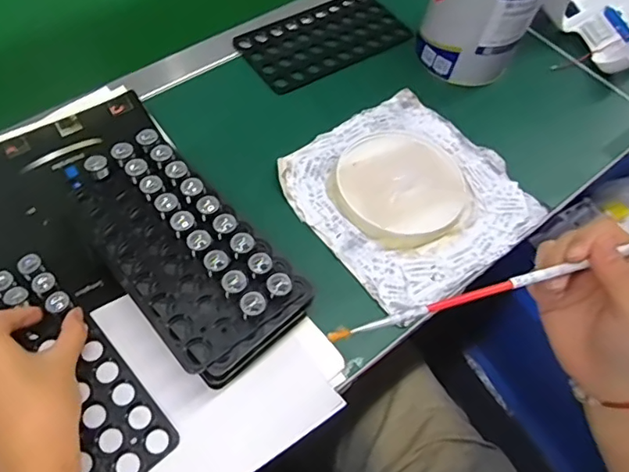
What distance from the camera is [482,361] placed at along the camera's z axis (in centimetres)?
90.8

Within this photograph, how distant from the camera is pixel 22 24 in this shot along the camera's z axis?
1102mm

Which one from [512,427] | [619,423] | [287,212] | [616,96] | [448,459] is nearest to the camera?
[619,423]

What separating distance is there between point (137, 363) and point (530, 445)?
0.703 metres

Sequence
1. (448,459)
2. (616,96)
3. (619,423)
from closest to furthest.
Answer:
(619,423), (448,459), (616,96)

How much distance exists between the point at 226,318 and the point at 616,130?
0.502 metres

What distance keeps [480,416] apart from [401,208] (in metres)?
0.552

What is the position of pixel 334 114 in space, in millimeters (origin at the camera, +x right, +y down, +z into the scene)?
(21, -128, 559)

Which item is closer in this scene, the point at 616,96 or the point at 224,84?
the point at 224,84

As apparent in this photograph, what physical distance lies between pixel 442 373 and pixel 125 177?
68.0cm

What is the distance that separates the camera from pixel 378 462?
0.576m

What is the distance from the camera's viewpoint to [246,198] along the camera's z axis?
491 mm

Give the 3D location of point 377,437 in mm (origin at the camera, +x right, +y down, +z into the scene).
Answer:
(68, 221, 595)

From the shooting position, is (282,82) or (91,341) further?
(282,82)

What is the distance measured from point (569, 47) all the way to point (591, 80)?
4.9cm

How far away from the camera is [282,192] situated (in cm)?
49.6

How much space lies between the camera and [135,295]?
0.375 metres

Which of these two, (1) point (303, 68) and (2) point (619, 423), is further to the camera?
(1) point (303, 68)

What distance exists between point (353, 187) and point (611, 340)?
9.12 inches

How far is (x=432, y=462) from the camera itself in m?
0.551

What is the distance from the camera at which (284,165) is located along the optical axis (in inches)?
19.86

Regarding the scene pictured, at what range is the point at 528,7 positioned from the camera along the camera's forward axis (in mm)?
526

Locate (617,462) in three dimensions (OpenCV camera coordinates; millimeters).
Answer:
(216, 162, 399)
